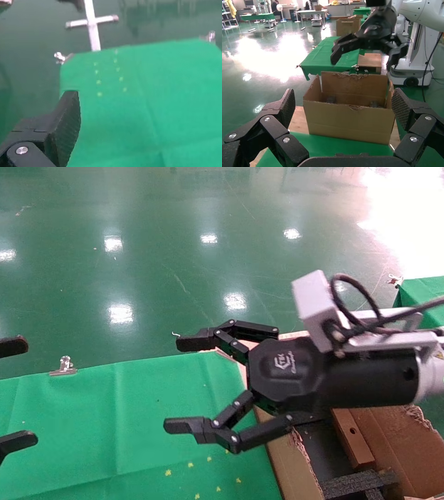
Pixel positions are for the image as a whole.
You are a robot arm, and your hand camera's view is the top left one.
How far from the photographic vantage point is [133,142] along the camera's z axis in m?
0.800

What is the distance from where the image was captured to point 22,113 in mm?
1750

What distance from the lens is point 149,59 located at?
1.099 meters

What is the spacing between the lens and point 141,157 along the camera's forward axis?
2.472ft

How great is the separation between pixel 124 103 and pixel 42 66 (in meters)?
1.261

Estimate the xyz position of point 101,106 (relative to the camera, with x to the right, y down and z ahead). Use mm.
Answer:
(-23, 67, 938)

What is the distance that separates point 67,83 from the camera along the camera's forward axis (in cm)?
106.6

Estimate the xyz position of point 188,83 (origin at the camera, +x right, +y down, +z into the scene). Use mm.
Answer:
(241, 1, 946)

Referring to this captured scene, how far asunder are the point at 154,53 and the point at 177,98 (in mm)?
271

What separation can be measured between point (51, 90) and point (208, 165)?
1.305 meters

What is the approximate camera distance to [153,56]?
1.105 meters

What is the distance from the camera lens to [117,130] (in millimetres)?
842

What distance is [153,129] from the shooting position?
0.820 metres

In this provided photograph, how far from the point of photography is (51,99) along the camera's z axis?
1.800 m

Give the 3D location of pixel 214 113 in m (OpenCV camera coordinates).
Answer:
(0.285, 0.083, 0.822)
